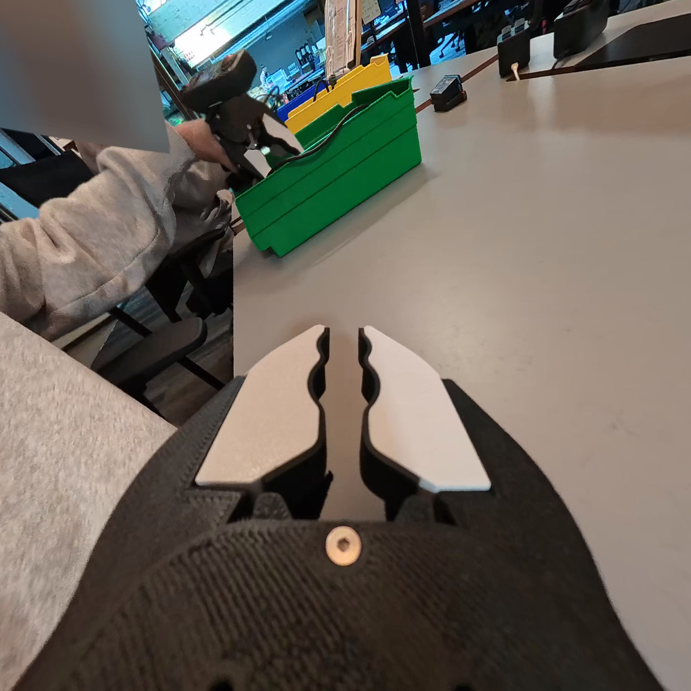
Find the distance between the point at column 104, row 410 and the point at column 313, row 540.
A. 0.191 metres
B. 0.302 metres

B

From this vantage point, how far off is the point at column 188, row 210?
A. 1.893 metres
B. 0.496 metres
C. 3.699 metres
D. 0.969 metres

D

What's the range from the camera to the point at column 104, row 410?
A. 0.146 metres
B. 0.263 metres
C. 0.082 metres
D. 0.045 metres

B

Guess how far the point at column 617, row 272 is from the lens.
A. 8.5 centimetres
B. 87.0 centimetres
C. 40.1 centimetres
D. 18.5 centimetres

D

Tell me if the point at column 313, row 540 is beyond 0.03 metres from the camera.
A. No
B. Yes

B

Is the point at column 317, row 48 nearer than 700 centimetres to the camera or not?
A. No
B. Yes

B

